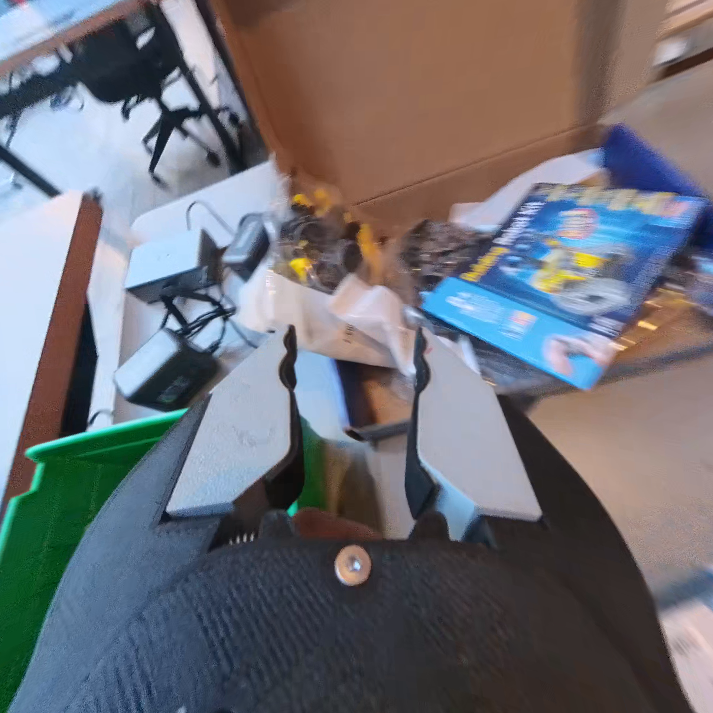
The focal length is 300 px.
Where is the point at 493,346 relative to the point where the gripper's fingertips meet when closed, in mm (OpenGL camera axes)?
(104, -7, -74)

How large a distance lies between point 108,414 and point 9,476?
0.334ft

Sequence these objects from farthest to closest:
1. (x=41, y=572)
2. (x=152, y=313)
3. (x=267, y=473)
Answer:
(x=152, y=313) → (x=41, y=572) → (x=267, y=473)

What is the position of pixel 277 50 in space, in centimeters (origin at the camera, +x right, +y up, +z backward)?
(-6.6, 25.7, -25.1)

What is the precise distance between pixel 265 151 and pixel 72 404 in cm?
183.3

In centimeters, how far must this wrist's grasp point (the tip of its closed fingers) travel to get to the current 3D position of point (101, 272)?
48.6

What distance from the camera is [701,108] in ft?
1.127

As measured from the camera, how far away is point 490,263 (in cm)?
26.6

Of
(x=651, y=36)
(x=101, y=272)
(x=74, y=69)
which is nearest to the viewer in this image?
(x=651, y=36)

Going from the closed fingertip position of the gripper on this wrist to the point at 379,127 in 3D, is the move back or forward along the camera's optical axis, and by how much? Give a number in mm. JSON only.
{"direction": "forward", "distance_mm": 134}

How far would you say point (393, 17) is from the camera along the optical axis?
0.798 ft

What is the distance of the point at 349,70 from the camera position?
0.261 meters

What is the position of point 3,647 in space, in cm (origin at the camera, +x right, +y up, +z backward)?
(-21.6, -17.8, -18.3)

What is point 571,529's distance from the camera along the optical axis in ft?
0.191

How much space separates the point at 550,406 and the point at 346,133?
12.28 inches

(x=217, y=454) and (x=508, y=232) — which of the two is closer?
(x=217, y=454)

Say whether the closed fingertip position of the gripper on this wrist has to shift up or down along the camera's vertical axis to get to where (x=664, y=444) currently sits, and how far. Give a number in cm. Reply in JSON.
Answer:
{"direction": "down", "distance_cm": 8.1}

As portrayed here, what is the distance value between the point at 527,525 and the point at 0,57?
1.894 metres

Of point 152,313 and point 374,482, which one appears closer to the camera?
point 374,482

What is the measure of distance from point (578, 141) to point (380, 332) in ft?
0.970

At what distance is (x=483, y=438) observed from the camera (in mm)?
77

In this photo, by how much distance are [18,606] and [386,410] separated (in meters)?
0.285

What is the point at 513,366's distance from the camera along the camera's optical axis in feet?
0.754

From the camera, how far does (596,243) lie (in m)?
0.242

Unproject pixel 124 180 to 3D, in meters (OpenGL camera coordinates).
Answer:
(-1.522, 1.156, -1.963)

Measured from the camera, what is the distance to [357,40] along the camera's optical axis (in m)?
0.250

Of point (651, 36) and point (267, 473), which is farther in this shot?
point (651, 36)
